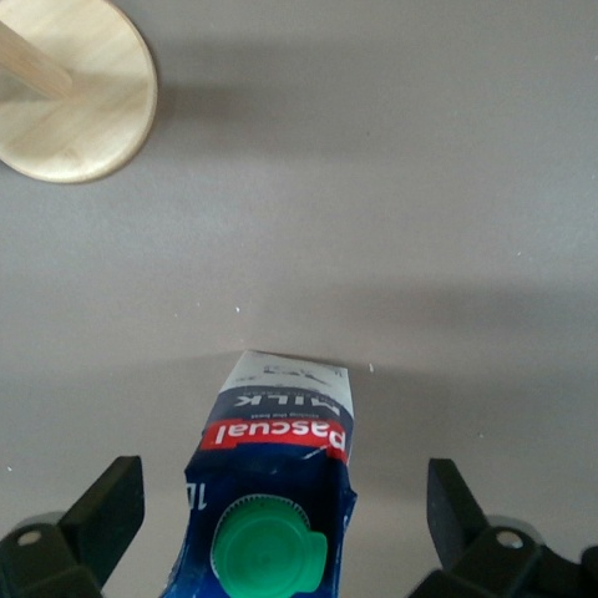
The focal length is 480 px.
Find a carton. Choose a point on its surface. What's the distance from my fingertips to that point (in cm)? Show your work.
Where the fingertips would meet: at (285, 486), depth ≈ 16.4 cm
Carton: at (280, 417), depth ≈ 19.0 cm
Forward = object depth - fingertip depth = 19.0 - 16.4 = 2.6 cm
Right of the fingertips ≈ -0.3 cm
Down from the fingertips ≈ -1.8 cm
Distance = sqrt(forward^2 + right^2 + down^2) = sqrt(2.6^2 + (-0.3)^2 + (-1.8)^2) = 3.2 cm
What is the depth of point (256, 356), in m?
0.322
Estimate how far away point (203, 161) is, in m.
0.331
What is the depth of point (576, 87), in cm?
32.6
